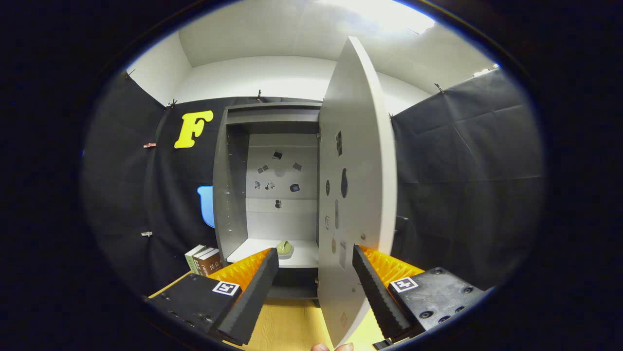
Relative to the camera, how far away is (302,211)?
2.405 ft

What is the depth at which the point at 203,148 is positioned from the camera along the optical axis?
77.1 centimetres

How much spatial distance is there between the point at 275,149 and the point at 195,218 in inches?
26.10

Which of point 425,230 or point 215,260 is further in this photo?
point 425,230

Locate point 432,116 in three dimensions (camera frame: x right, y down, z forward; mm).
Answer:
(661, -418, 640)

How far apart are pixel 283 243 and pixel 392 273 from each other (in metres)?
0.575

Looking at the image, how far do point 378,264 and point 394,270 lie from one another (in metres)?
0.017

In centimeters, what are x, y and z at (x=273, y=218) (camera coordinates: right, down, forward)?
(-19.6, 19.6, 71.8)

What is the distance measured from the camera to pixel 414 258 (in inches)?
30.09

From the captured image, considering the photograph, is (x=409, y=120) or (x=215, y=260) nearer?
(x=215, y=260)

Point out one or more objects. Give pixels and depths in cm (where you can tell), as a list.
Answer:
- grey cabinet (233, 185): 58.0 cm
- wooden table (287, 327)

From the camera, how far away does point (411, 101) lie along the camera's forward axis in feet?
3.839

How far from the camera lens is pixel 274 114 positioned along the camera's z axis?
49.4cm

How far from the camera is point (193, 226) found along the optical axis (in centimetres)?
70.9

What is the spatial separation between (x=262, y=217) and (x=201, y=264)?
0.402m

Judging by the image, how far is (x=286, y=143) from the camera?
759 millimetres

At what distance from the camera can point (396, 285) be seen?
0.062m

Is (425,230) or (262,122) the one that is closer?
(262,122)
